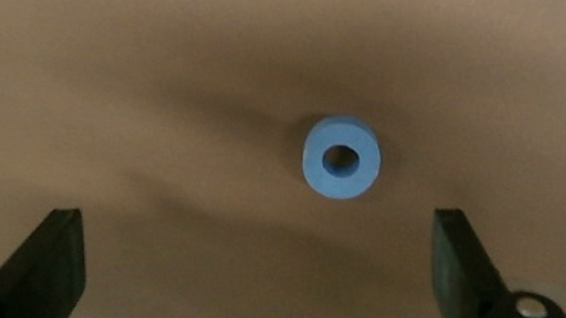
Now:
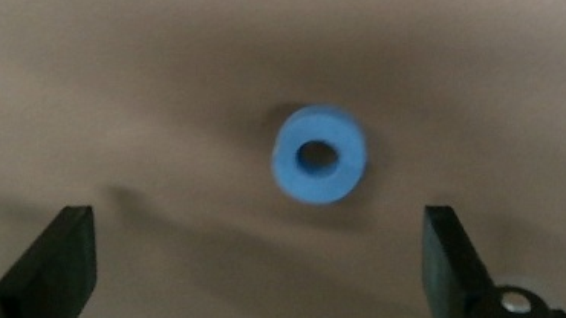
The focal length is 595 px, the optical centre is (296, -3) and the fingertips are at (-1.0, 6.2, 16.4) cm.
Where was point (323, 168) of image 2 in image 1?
[346, 168]
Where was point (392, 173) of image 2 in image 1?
[403, 172]
